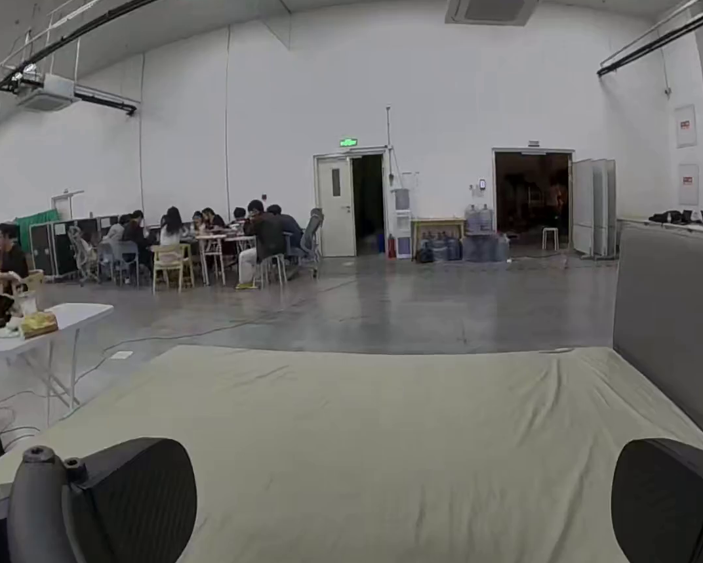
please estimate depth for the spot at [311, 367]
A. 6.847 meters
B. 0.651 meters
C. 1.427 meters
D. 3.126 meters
C
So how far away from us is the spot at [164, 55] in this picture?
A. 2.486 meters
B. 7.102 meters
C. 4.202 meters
B
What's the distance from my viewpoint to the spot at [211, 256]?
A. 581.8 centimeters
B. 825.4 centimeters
A
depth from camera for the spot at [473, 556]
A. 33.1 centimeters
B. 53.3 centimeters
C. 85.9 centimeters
B
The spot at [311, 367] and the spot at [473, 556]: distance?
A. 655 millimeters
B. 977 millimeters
B
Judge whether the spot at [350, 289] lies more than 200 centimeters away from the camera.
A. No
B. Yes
B
